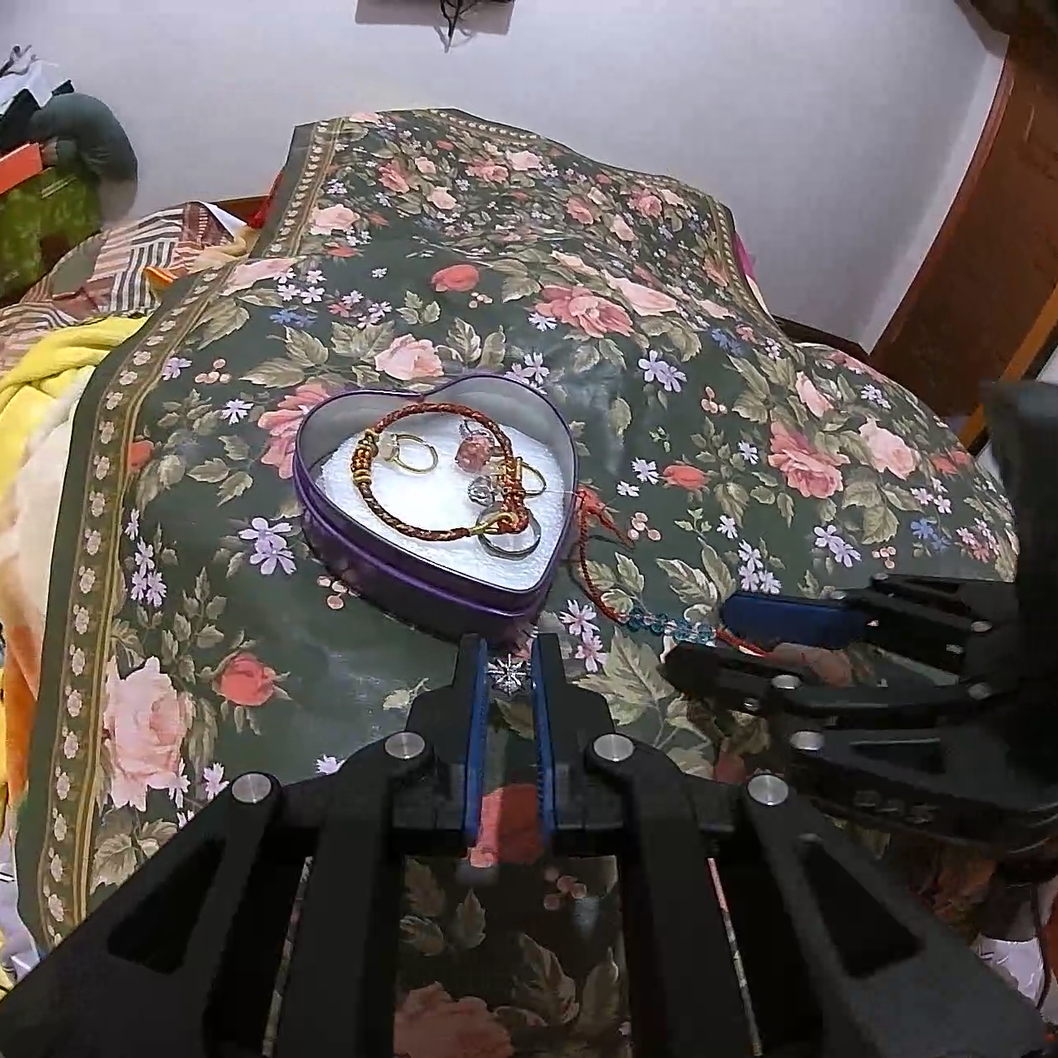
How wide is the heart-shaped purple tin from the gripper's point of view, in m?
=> 0.089 meters
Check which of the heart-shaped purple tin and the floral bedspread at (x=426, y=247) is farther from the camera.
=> The floral bedspread
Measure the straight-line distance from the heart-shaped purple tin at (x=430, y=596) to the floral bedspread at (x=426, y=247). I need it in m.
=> 0.257 meters
